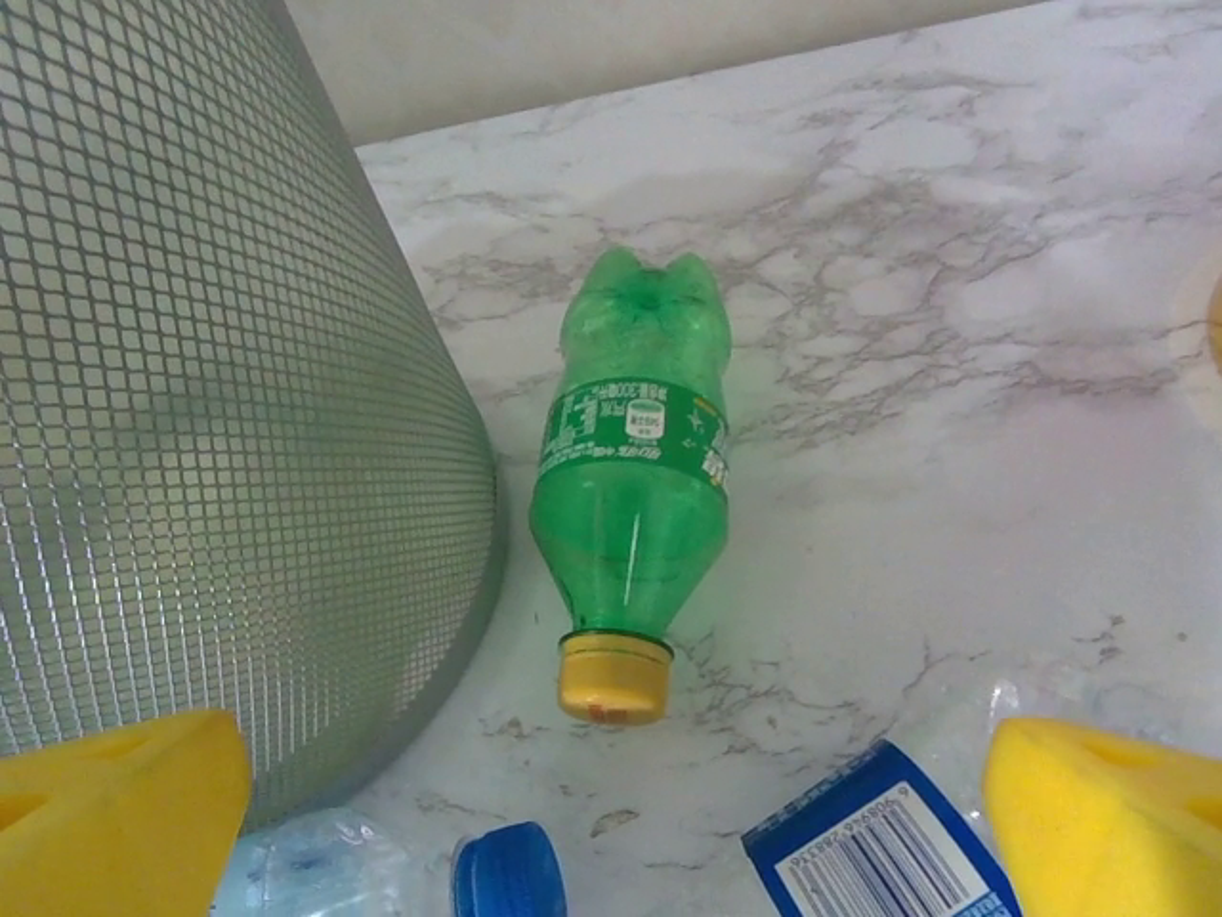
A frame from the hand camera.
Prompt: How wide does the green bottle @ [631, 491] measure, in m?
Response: Around 0.055 m

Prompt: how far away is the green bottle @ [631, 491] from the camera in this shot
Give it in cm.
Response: Around 21.1 cm

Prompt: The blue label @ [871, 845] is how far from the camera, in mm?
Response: Around 151 mm

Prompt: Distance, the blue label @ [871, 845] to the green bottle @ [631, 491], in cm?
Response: Around 10.3 cm

